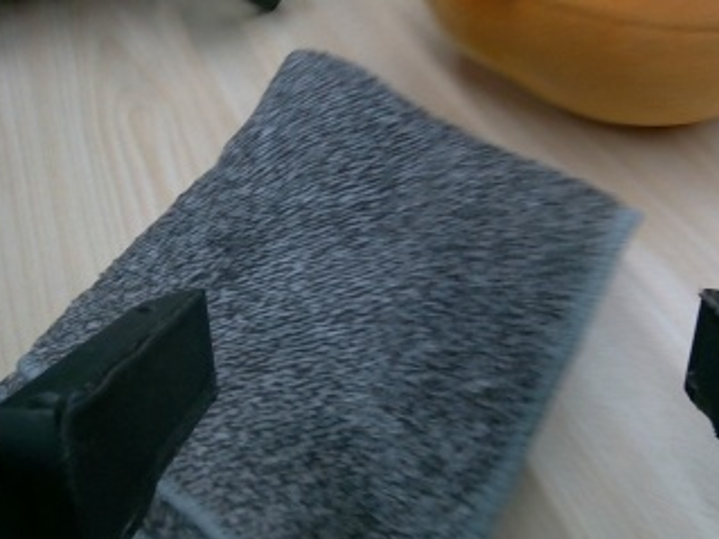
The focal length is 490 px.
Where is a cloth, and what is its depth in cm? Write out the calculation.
Pixel: (359, 305)
Edges: (134, 245), (528, 446)
Apparent size = √((528 − 134)² + (446 − 245)²) = 442 px
Actual size ≈ 14.2 cm
Distance from the camera = focal length × actual size ÷ apparent size = 490 × 14.2 ÷ 442 = 15.7 cm
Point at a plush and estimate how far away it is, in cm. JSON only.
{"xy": [650, 57], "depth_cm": 14.0}
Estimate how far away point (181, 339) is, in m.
0.08
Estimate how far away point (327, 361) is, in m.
0.14
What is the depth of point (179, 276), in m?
0.16
